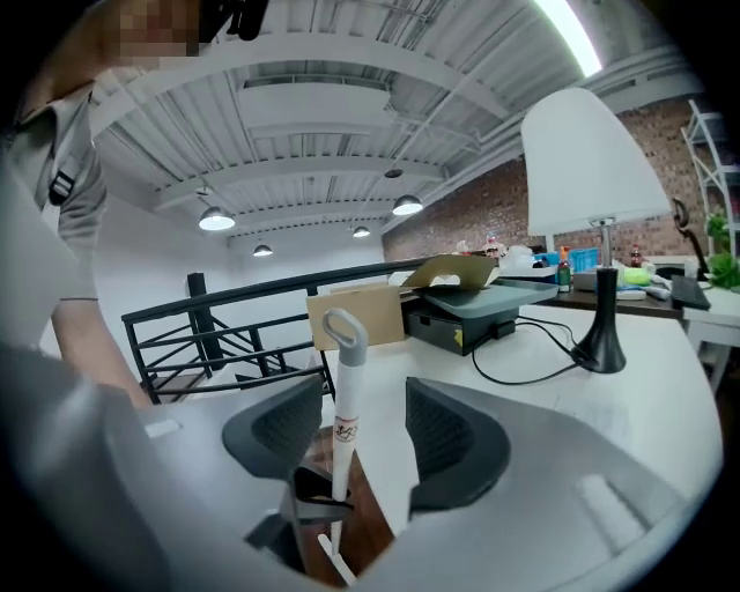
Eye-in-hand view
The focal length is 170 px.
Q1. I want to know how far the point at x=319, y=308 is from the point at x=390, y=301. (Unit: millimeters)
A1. 164 mm

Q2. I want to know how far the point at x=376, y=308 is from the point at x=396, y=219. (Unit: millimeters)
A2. 5554 mm

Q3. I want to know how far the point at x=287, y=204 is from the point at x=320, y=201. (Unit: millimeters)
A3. 866 mm

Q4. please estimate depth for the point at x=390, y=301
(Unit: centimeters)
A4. 39.2 cm

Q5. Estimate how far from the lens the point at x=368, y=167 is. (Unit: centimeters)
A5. 266.1 cm

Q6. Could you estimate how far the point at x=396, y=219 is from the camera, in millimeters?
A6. 5342 mm

